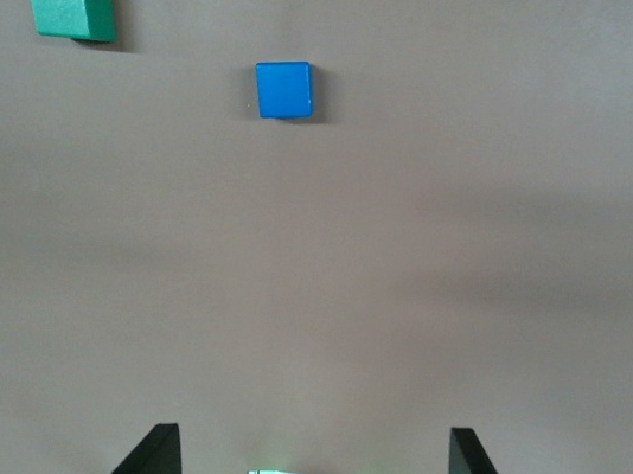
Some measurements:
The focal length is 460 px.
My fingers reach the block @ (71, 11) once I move 236 mm to the left, 262 mm up and 278 mm forward.
